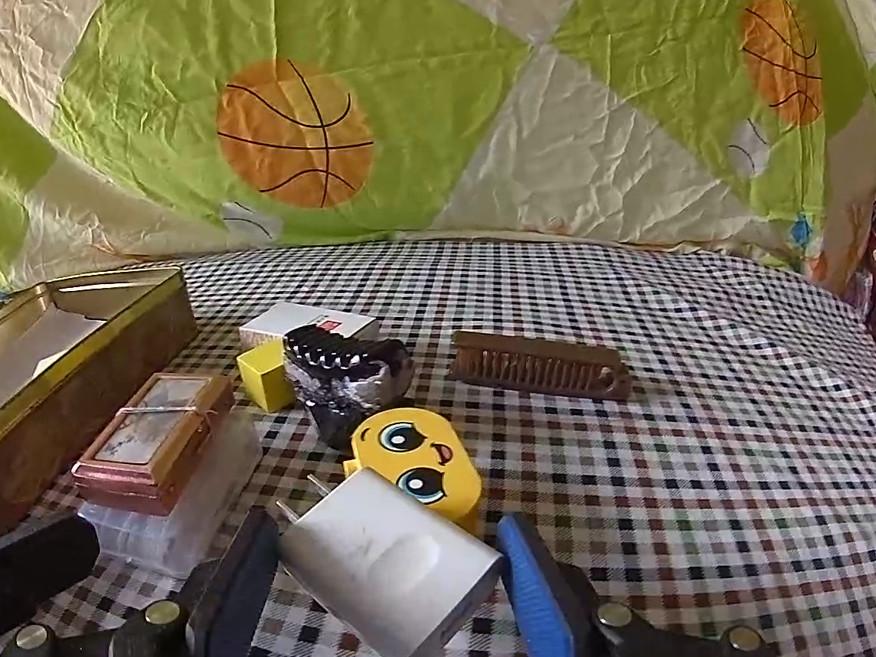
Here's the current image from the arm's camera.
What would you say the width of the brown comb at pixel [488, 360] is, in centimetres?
2.8
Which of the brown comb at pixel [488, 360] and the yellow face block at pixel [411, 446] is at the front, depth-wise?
yellow face block
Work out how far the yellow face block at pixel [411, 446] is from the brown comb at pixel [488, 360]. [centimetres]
9.3
